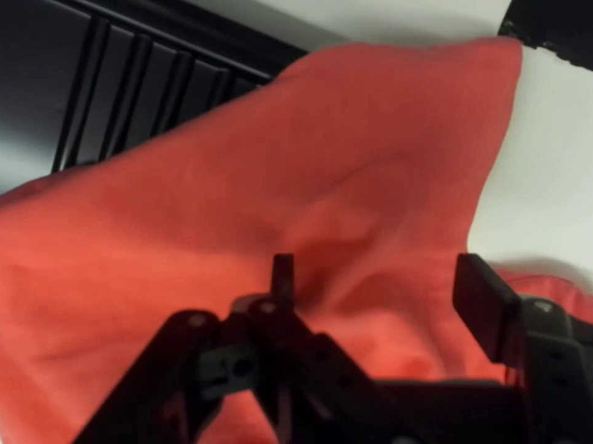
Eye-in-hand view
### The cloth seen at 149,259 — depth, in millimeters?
160 mm

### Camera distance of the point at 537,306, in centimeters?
12.4 cm

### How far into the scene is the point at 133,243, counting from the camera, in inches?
6.2 in

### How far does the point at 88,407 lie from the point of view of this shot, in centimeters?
16.0 cm

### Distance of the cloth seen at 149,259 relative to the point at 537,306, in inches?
4.8 in

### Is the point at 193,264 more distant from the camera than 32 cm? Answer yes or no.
no

